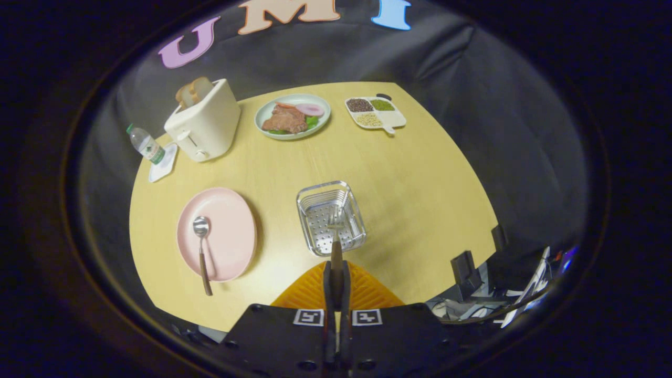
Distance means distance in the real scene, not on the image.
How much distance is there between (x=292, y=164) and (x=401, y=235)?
29.0 centimetres

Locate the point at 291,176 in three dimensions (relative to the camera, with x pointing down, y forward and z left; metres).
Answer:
(-0.050, 0.356, 0.103)

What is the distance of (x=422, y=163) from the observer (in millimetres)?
401

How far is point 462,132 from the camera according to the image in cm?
58.8

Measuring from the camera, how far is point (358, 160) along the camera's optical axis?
1.279ft

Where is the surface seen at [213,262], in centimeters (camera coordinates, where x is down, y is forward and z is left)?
(15.3, 25.4, 25.5)

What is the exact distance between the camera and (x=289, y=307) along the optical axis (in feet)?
0.234

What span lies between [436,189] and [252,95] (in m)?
0.781

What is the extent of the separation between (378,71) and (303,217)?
2.468ft

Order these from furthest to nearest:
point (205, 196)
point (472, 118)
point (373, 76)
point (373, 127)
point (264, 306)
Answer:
point (373, 76), point (472, 118), point (373, 127), point (205, 196), point (264, 306)

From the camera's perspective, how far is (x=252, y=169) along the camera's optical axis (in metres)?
0.353

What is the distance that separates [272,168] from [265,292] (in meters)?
0.298

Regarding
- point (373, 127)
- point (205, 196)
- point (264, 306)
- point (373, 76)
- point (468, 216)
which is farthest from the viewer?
point (373, 76)

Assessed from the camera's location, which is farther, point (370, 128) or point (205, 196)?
point (370, 128)

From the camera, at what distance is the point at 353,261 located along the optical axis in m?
0.294

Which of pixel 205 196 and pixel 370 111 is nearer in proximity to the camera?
pixel 205 196

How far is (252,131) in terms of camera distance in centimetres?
39.7

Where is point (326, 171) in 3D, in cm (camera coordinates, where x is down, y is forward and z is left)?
(-6.1, 36.9, 2.7)

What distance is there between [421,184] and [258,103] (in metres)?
0.574

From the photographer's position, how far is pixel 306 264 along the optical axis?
11.16 inches

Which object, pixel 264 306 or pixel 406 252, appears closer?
pixel 264 306

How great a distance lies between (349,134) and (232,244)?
40.0 cm

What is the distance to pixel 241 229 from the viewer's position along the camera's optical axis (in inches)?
11.36
